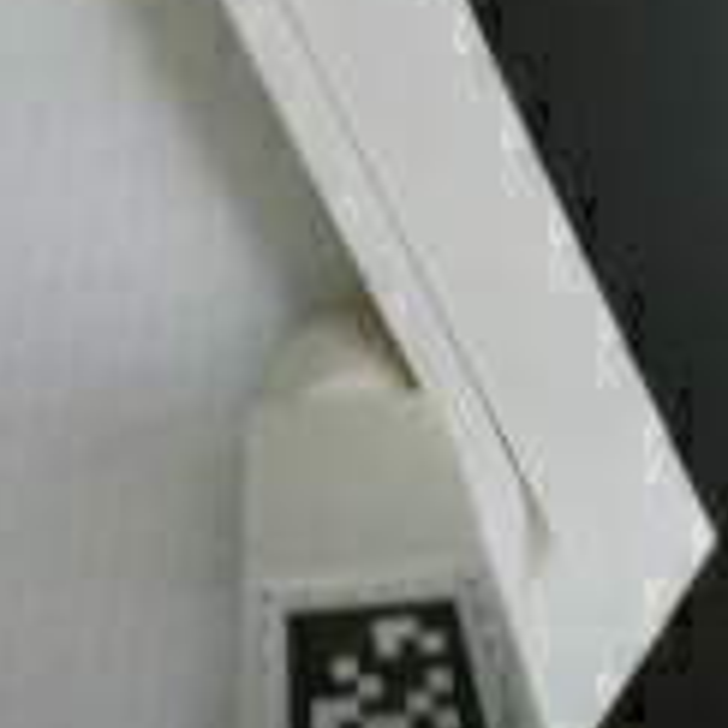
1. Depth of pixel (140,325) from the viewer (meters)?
Roughly 0.173 metres.
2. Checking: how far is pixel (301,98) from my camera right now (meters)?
0.144 metres from the camera.
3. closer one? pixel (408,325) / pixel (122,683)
Pixel (408,325) sits closer.
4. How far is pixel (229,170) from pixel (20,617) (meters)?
Close to 0.063 metres.
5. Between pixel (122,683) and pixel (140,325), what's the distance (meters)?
I'd say 0.041 metres.
